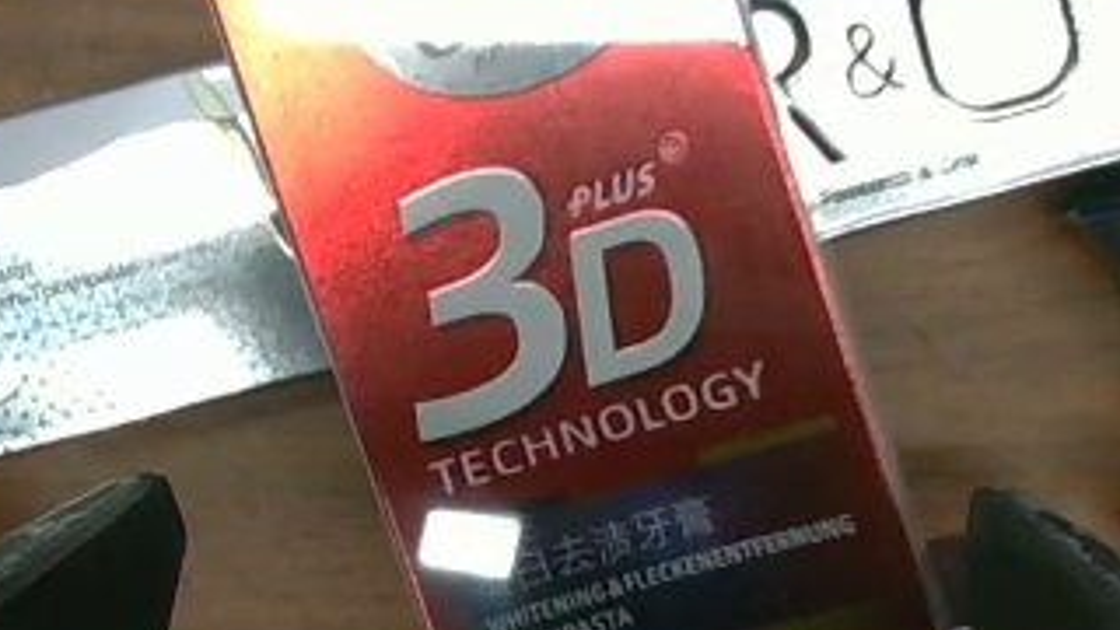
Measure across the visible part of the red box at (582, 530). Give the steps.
Actual size ≈ 5.4 cm
Opposite edges: (414, 586), (877, 434)
Size in pixels = sqrt((877 - 414)^2 + (586 - 434)^2) = 487 px
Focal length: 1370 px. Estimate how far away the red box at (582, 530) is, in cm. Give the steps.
Depth = focal length * actual size / size in pixels = 1370 * 5.4 / 487 = 15.2 cm
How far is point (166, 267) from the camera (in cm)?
18.8
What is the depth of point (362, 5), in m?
0.149
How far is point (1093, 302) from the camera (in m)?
0.236
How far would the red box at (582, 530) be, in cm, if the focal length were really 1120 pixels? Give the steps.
Depth = focal length * actual size / size in pixels = 1120 * 5.4 / 487 = 12.4 cm
